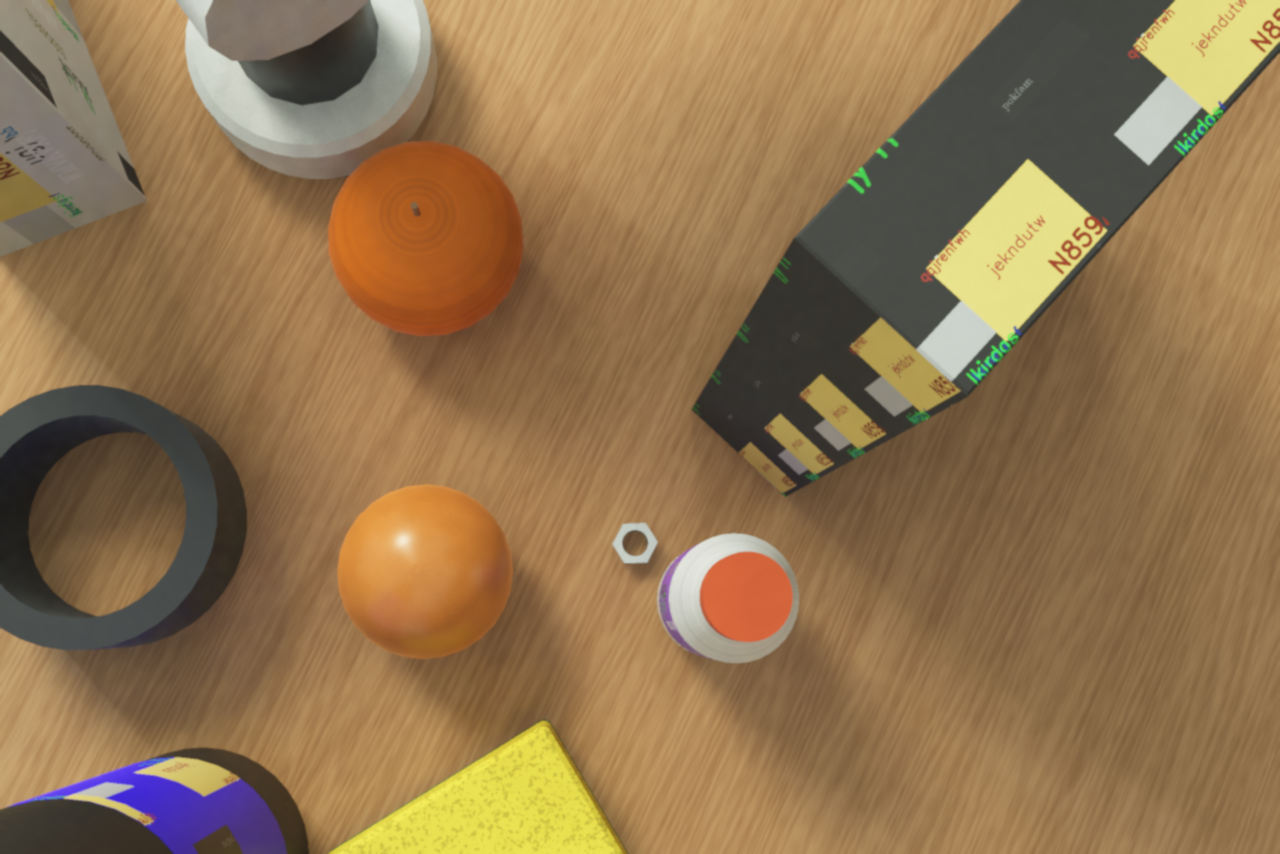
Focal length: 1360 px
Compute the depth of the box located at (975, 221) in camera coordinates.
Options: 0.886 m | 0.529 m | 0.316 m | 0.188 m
0.316 m
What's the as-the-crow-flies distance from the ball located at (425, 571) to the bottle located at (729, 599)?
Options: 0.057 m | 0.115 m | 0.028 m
0.115 m
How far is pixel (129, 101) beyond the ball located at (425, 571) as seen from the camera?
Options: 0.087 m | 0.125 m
0.087 m
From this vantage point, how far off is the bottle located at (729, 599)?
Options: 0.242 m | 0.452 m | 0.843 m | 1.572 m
0.452 m
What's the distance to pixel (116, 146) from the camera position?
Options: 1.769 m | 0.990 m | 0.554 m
0.554 m
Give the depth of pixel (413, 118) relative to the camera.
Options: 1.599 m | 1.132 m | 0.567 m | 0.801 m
0.567 m
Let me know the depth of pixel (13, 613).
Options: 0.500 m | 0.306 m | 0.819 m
0.500 m
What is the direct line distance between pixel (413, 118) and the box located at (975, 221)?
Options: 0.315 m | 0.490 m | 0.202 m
0.315 m
